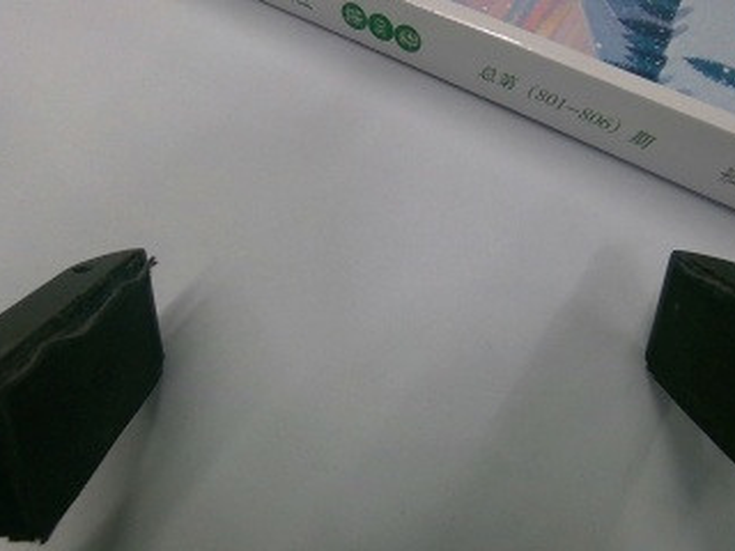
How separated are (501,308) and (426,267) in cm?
1.7

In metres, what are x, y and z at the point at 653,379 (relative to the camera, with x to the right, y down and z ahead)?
(0.053, 0.020, 0.092)

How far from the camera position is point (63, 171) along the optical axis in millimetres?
111

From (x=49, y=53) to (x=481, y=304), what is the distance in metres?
0.12

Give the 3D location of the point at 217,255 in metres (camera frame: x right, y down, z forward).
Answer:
(-0.031, -0.004, 0.102)

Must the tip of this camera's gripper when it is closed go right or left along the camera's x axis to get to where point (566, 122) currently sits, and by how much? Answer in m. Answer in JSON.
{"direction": "right", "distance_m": 0.033}

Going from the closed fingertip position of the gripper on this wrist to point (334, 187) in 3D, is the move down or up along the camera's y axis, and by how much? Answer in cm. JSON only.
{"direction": "up", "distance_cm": 2.1}

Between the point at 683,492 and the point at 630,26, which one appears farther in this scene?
the point at 630,26

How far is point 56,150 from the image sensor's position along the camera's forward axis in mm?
113

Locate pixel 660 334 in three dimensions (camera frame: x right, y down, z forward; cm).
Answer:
(4.9, 1.0, 8.2)

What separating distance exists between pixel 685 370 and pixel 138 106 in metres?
0.12

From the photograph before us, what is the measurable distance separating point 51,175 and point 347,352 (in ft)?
0.25

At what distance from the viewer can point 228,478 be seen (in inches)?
3.39

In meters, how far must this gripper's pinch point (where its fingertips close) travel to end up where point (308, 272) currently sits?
0.03

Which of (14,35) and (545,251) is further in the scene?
(14,35)

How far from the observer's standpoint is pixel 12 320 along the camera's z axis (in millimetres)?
61

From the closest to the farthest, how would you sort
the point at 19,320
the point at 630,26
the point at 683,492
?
the point at 19,320 < the point at 683,492 < the point at 630,26

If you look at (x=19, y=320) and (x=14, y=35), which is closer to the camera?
(x=19, y=320)

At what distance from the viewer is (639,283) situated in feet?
0.33

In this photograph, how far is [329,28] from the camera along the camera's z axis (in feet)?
0.41

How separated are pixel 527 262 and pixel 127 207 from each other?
8.5 cm

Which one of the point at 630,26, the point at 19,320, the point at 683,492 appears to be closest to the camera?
the point at 19,320

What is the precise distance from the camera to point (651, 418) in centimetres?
8.9

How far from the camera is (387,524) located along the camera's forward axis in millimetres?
83

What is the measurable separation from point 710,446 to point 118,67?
15.0cm

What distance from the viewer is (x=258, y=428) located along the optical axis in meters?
0.09

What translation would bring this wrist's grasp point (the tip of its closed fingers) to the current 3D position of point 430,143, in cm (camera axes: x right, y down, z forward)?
(0.4, -3.2, 0.1)
